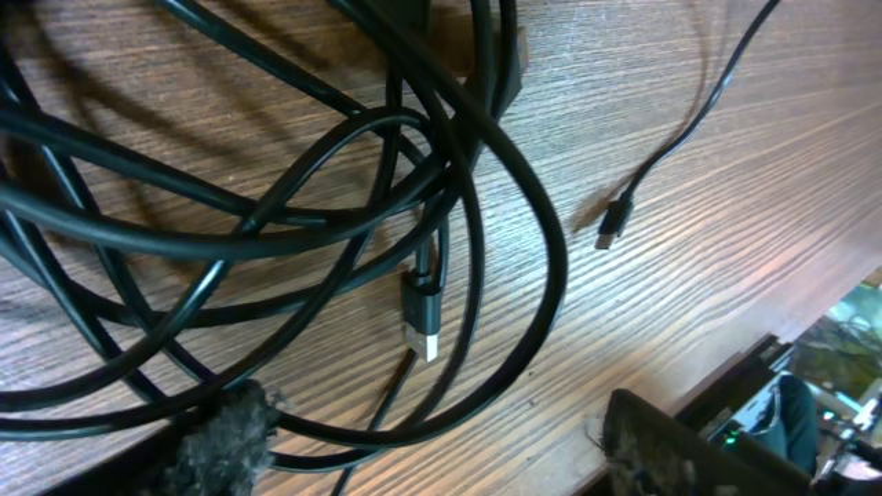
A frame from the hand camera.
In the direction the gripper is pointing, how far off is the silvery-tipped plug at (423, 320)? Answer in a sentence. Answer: Along the gripper's pointing direction, the silvery-tipped plug at (423, 320) lies ahead of the fingertips by 46 millimetres.
